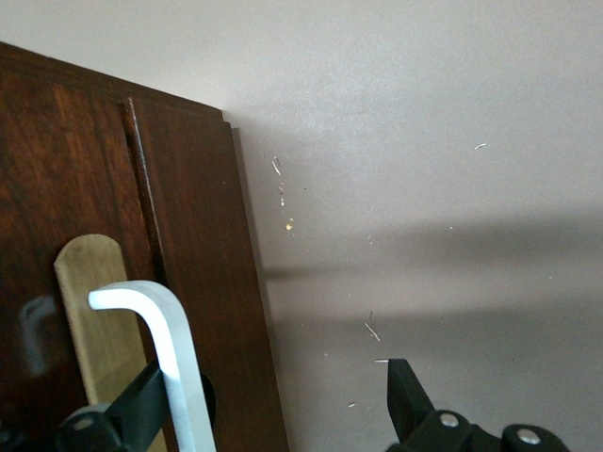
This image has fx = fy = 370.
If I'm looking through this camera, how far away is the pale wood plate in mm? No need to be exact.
134 millimeters.
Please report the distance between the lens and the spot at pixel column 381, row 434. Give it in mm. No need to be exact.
283 millimeters.
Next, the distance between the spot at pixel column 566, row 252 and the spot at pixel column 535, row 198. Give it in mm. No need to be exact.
40 millimeters.
